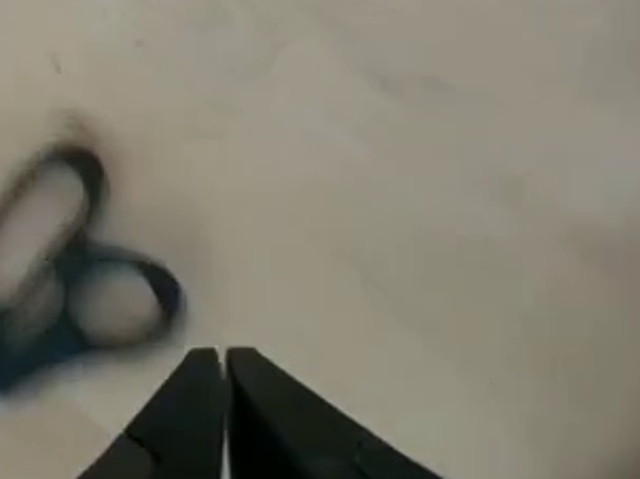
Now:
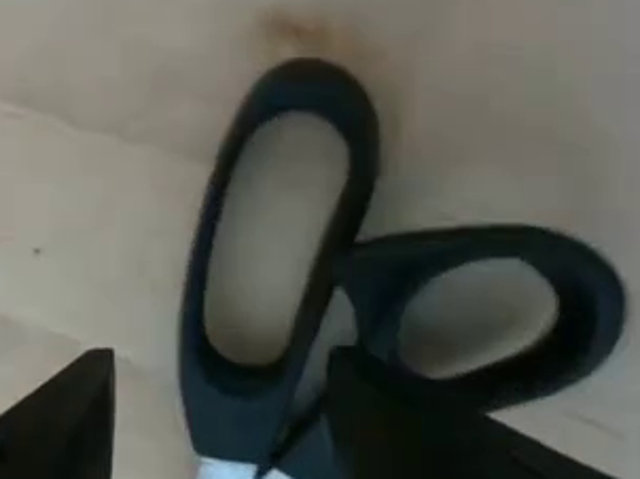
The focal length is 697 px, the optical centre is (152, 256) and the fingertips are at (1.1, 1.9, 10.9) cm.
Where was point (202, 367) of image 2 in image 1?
out of view
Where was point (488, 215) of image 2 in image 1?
[138, 254]
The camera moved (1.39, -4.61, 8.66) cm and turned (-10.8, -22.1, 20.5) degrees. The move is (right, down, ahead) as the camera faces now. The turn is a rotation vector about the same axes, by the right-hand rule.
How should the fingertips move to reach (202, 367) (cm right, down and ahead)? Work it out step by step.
In image 1: out of view, so can't triangulate
Depth by eye ≈ 13.3 cm
Right of the camera = (x − centre x) × depth / focal length = (202 − 152) × 13.3 / 697 = 1.0 cm
Down from the camera = (y − centre y) × depth / focal length = (367 − 256) × 13.3 / 697 = 2.1 cm
From the fingertips = (right, down, depth) − fingertips = (1.0, 2.1, 13.3) − (1.1, 1.9, 10.9) = (-0.1, 0.2, 2.4) cm
Would closing now pinch that exact spot? no
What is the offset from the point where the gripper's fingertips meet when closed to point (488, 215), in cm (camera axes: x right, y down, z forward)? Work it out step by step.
In image 1: (138, 254)
Lens distortion: small
Corrected for the turn = (138, 254) rotated by (10.8, 22.1, -20.5) degrees = (391, 72)
Disparity in y = 72 − 215 = -143 px
Pixels from centre = 72 − 256 = -184 px
Depth = (focal length × move down − pixels from centre × move ahead) / disparity = (697 × (-4.61) − (-184) × 8.66) / (-143) = (-3213.17 − (-1593.44)) / (-143) = -1619.73 / (-143) = 11.3 cm
Right of the camera = (x − centre x) × depth / focal length = (488 − 152) × 11.3 / 697 = 5.4 cm
Down from the camera = (y − centre y) × depth / focal length = (215 − 256) × 11.3 / 697 = -0.7 cm
From the fingertips = (right, down, depth) − fingertips = (5.4, -0.7, 11.3) − (1.1, 1.9, 10.9) = (4.3, -2.6, 0.4) cm
Would closing now pinch that exact spot? no
